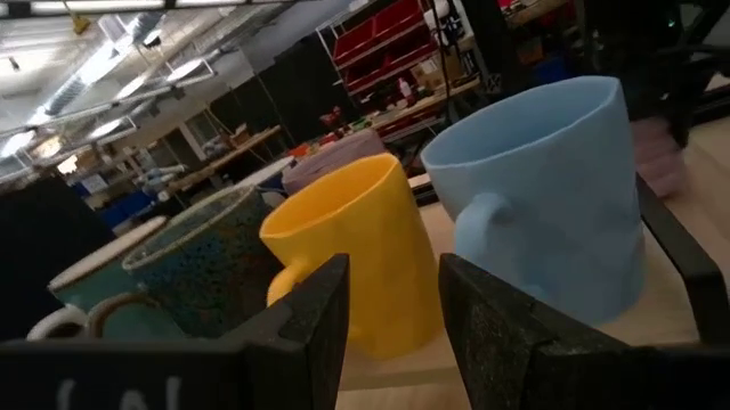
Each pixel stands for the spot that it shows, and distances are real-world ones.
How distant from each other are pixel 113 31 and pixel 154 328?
5.127 meters

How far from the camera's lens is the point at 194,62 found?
16.530 ft

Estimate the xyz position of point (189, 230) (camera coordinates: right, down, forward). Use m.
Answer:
(-0.140, 0.017, 0.290)

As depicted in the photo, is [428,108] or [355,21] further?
[355,21]

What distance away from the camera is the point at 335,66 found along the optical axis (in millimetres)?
3622

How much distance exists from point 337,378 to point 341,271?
0.080ft

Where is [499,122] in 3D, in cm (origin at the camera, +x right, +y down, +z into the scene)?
(7.5, -4.9, 21.1)

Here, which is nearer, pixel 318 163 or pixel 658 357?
pixel 658 357

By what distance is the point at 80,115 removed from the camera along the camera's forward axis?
15.738ft

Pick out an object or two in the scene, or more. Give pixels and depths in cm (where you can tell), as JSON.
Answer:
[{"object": "blue mug", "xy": [548, 195], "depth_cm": 14.4}, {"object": "orange mug", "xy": [355, 256]}]

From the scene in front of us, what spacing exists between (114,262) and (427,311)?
22.4 cm

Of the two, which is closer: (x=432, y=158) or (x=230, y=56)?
(x=432, y=158)

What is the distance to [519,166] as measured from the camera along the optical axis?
0.141 metres

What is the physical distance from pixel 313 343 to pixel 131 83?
6062 mm

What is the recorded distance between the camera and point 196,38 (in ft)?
16.078

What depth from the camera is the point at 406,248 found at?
20.1cm

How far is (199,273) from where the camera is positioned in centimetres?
22.6

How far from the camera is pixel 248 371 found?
0.116 feet
